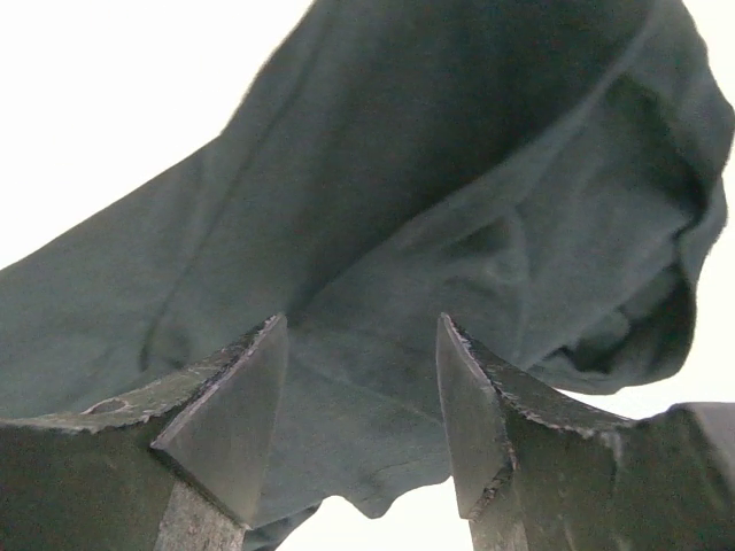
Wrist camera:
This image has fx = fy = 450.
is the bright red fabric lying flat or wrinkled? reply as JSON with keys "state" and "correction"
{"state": "wrinkled", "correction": "the fabric is dark grey-green, not bright red"}
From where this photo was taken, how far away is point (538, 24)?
~15.8 cm
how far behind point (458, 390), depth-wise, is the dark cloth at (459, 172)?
~5.7 cm
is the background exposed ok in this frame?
No, it's blown out to nearly pure white.
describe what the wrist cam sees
A crumpled dark grey-green cloth is spread across most of the view on a plain white surface. Two dark gripper fingers with worn edges reach in from the bottom left and bottom right, with a gap between them. No other objects are visible.
